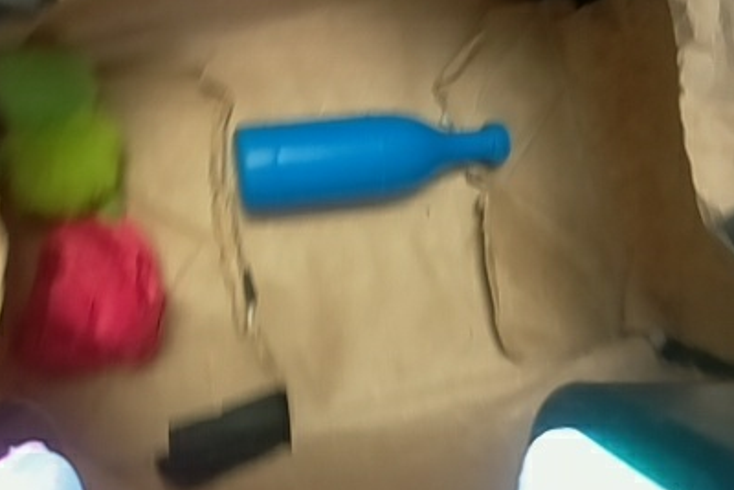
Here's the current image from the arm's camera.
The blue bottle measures 0.032 meters across.
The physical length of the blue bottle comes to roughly 0.110 meters.
